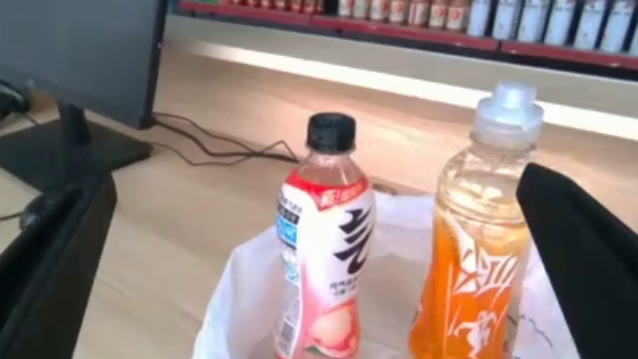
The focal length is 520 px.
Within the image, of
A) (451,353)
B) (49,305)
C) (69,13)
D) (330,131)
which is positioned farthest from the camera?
(69,13)

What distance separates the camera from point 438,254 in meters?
0.369

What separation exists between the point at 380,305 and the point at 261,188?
277mm

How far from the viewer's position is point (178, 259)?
1.774 feet

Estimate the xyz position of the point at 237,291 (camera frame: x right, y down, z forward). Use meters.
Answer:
(-0.062, 0.085, 0.386)

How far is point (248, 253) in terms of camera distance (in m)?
0.411

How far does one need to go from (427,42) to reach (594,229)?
6.859ft

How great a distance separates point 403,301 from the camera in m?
0.478

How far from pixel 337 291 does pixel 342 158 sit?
0.091 m

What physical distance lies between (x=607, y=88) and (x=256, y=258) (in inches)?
16.38

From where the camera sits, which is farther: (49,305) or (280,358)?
(280,358)

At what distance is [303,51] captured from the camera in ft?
2.196

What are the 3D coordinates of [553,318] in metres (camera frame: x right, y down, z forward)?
(0.155, 0.093, 0.353)

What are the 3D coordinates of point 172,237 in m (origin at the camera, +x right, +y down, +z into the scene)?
(-0.166, 0.066, 0.578)

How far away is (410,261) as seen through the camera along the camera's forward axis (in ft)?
1.566

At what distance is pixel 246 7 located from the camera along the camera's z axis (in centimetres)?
230.7

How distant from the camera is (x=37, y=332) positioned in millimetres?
76

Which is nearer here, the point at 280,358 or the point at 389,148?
the point at 280,358

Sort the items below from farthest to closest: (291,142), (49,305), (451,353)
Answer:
(291,142), (451,353), (49,305)

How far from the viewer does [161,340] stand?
1.425ft

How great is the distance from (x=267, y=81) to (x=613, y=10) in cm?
151.9

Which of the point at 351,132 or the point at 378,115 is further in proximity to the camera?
the point at 378,115

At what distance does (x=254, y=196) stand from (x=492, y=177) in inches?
15.30
